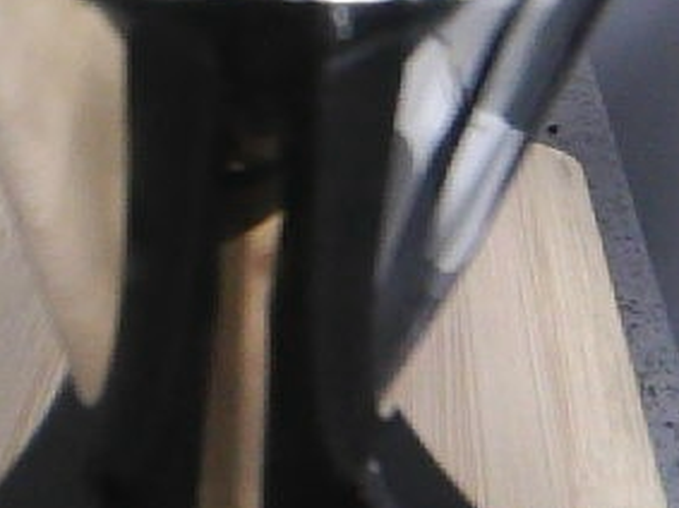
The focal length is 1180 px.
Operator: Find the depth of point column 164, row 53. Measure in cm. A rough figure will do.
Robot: 6 cm
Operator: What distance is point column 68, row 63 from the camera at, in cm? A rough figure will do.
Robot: 7 cm
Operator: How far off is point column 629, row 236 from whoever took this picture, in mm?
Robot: 346 mm
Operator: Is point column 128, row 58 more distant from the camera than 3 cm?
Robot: yes
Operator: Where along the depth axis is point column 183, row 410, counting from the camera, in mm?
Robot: 83 mm
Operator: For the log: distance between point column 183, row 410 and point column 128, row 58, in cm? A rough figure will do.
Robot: 3 cm
